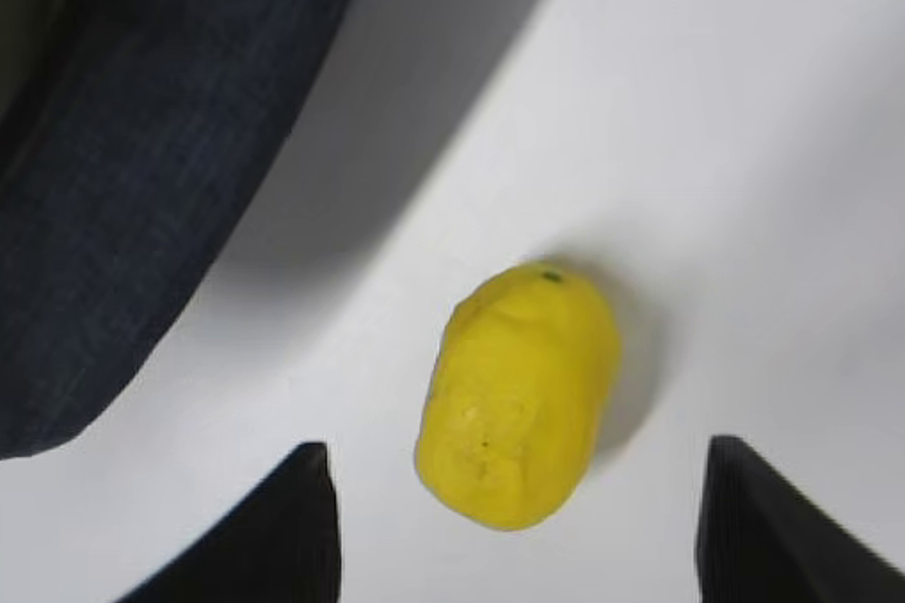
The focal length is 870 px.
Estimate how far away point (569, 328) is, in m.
0.186
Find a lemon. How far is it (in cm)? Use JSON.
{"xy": [516, 392], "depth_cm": 18.2}
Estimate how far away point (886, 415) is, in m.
0.210
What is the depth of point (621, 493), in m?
0.234
